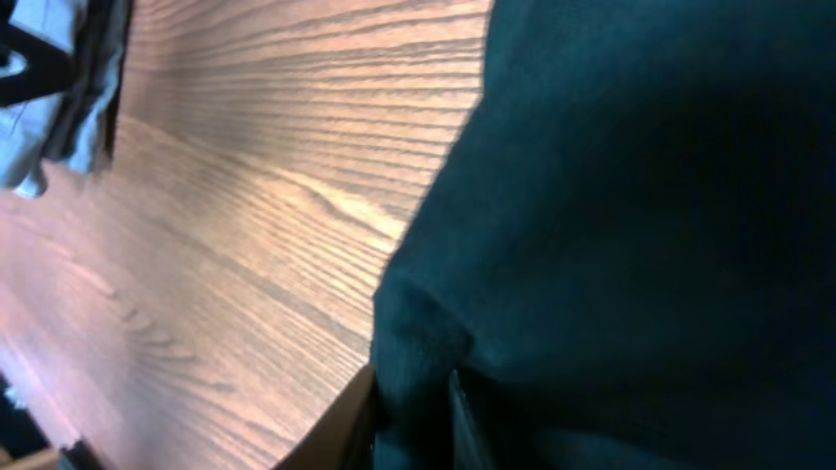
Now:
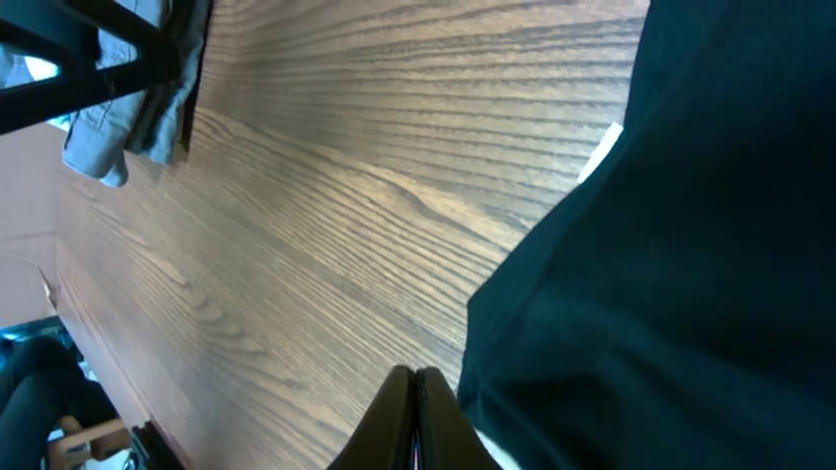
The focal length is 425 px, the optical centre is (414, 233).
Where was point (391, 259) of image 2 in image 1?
[307, 259]
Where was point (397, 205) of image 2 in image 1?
[311, 208]
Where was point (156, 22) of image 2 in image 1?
[65, 29]
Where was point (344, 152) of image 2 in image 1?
[261, 158]
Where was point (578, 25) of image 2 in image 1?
[455, 41]
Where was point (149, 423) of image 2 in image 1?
[79, 442]
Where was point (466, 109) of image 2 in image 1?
[367, 116]
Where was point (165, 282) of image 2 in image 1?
[92, 294]
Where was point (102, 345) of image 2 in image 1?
[27, 365]
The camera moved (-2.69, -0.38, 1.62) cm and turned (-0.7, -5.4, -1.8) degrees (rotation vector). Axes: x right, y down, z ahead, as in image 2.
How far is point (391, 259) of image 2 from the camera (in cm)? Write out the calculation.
Match in image 1: (307, 259)
Lens distortion: small
With the camera's turn undone = (307, 259) rotated by (0.7, 5.4, 1.8) degrees = (348, 251)
Parallax in x = 348 − 391 = -43 px
Pixels from centre = 348 − 414 = -66 px
Depth = (focal length × move right − pixels from centre × move ahead) / parallax = (425 × (-2.69) − (-66) × 1.62) / (-43) = (-1143.25 − (-106.92)) / (-43) = -1036.33 / (-43) = 24.1 cm
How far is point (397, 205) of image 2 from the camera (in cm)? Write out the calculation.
Match in image 1: (311, 208)
Lens distortion: small
With the camera's turn undone = (311, 208) rotated by (0.7, 5.4, 1.8) degrees = (353, 201)
Parallax in x = 353 − 397 = -44 px
Pixels from centre = 353 − 414 = -61 px
Depth = (focal length × move right − pixels from centre × move ahead) / parallax = (425 × (-2.69) − (-61) × 1.62) / (-44) = (-1143.25 − (-98.82)) / (-44) = -1044.43 / (-44) = 23.7 cm
